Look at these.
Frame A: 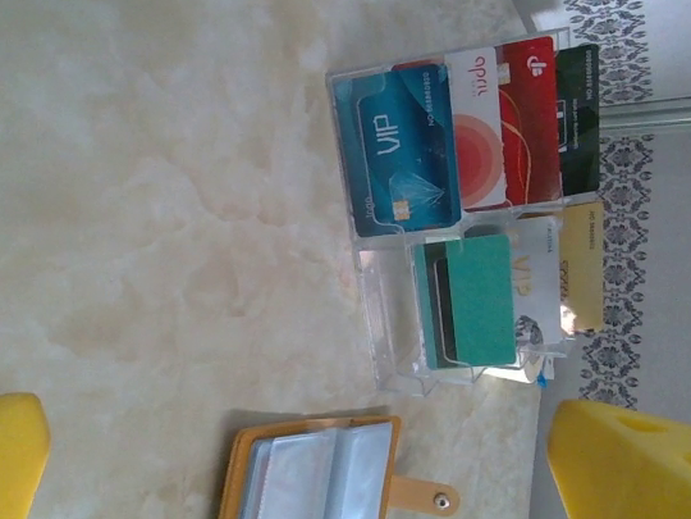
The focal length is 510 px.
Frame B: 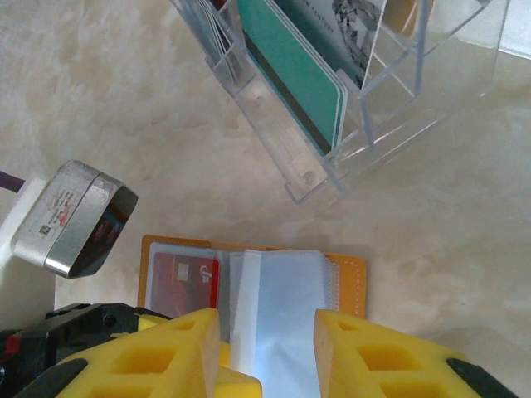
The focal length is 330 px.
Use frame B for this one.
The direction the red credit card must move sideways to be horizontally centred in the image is right.
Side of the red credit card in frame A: right.
